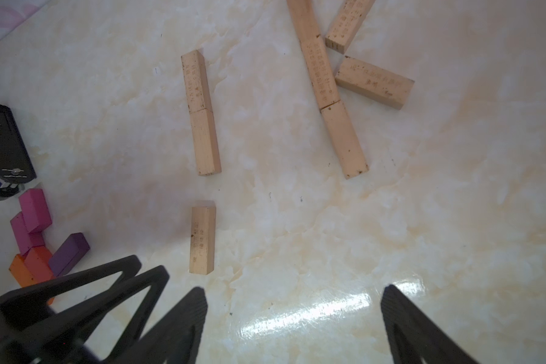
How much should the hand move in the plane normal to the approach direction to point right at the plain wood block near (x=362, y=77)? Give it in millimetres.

Move the gripper 74 millimetres to the right and 83 millimetres up.

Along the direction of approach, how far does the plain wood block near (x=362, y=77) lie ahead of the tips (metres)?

Roughly 0.174 metres.

